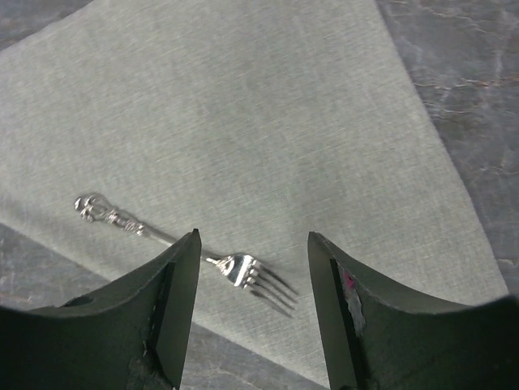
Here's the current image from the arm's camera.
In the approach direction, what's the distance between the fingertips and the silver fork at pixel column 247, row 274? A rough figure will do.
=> around 37 mm
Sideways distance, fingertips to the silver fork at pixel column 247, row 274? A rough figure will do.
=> 6 mm to the left
